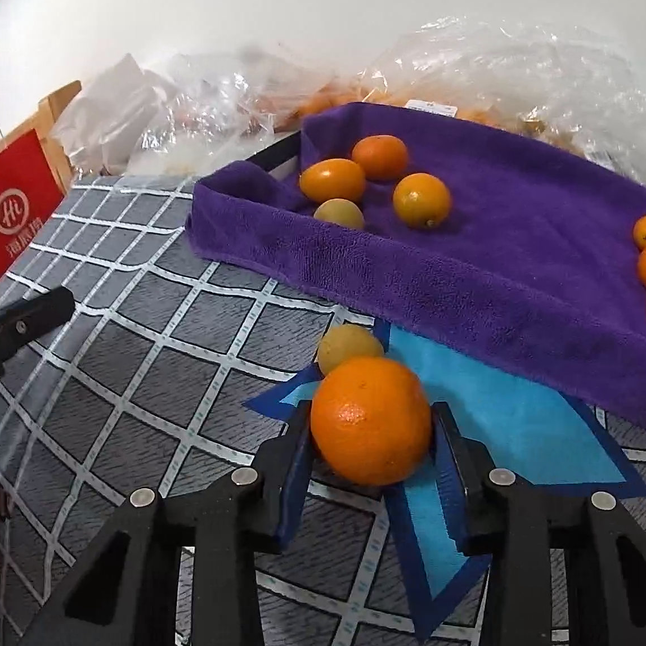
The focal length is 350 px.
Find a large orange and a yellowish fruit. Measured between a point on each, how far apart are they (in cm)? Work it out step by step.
Large orange: at (371, 421), depth: about 9.2 cm
Yellowish fruit: at (349, 346), depth: about 12.7 cm
Offset in the image plane: about 2.0 cm
Depth offset = 12.7 - 9.2 = 3.5 cm
Total distance = sqrt(offset in the image plane^2 + depth offset^2) = sqrt(2.0^2 + 3.5^2) = 4.0 cm
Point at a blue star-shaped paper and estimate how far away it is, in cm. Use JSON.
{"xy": [490, 424], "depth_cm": 12.6}
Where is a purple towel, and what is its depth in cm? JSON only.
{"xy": [506, 255], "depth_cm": 18.4}
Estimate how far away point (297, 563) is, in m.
0.09
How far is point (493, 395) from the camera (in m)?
0.13
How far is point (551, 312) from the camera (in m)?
0.12
